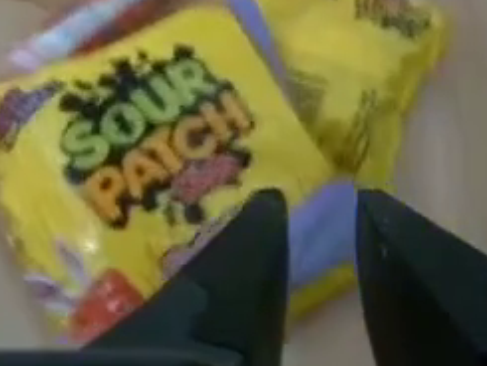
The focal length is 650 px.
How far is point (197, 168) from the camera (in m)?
0.133
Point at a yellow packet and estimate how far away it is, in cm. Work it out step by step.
Pixel: (132, 138)
Opposite edges: (7, 233), (270, 68)
Size in the image = √((270 − 7)² + (233 − 68)²) = 310 px
Physical size ≈ 6.5 cm
Distance = focal length × physical size ÷ size in the image = 650 × 6.5 ÷ 310 = 13.6 cm
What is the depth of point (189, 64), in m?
0.143
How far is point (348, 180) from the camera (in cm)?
14.2
